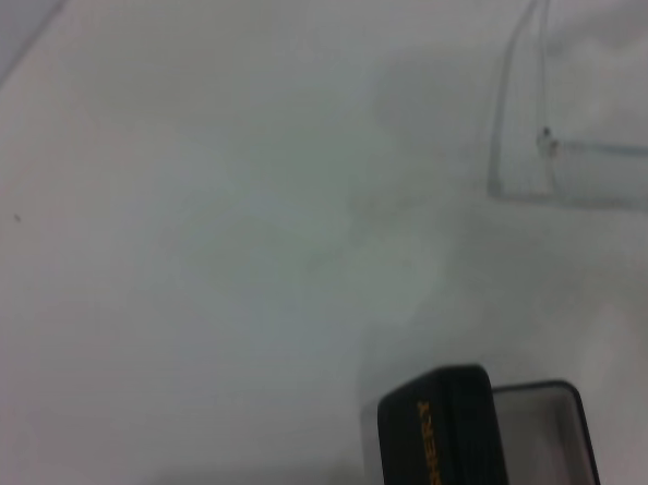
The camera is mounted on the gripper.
the point at 11,271 vs the point at 282,407 farther: The point at 11,271
measured depth of the point at 275,80: 37.0 centimetres
the point at 206,89 depth value: 37.5 centimetres
direct distance the point at 275,80–the point at 115,48: 10.4 centimetres
far object the point at 38,422 vs the point at 47,122: The point at 47,122
the point at 115,48 z distance from camera: 39.7 centimetres
